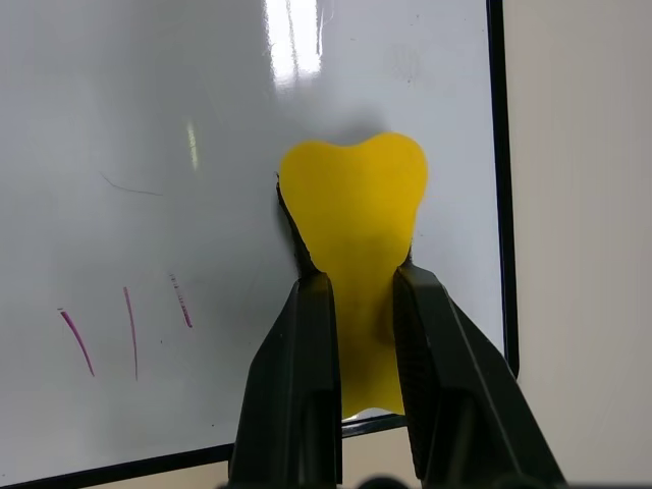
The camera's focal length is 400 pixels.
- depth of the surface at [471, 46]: 11.8cm.
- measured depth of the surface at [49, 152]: 10.4cm.
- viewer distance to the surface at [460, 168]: 12.3cm.
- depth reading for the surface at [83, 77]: 10.3cm.
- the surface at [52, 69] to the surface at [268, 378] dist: 9.6cm.
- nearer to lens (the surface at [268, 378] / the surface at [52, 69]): The surface at [268, 378].
